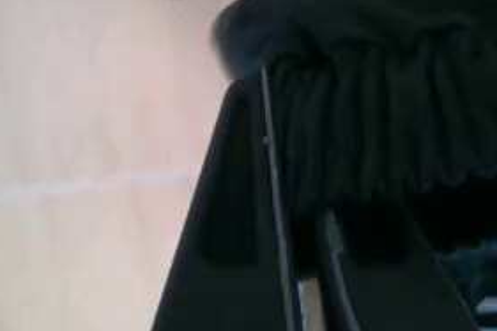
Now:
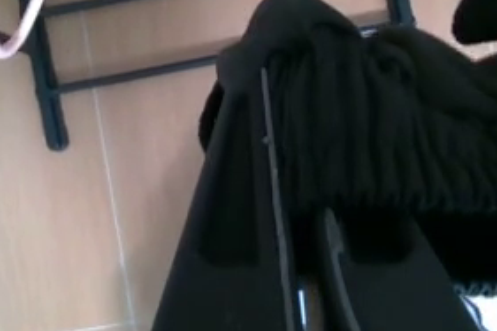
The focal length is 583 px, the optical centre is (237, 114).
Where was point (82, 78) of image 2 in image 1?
out of view
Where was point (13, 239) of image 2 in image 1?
[141, 82]
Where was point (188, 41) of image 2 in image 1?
out of view
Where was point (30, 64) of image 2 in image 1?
out of view
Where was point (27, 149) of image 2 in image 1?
out of view
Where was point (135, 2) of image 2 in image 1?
out of view
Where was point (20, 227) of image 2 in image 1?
[147, 70]
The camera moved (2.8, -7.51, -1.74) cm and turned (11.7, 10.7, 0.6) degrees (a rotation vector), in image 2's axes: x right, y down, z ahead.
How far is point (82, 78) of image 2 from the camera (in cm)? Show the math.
In image 1: out of view, so can't triangulate
Depth by eye ≈ 121.9 cm
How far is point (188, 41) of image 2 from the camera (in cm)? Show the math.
In image 1: out of view, so can't triangulate
Depth by eye ≈ 122.1 cm
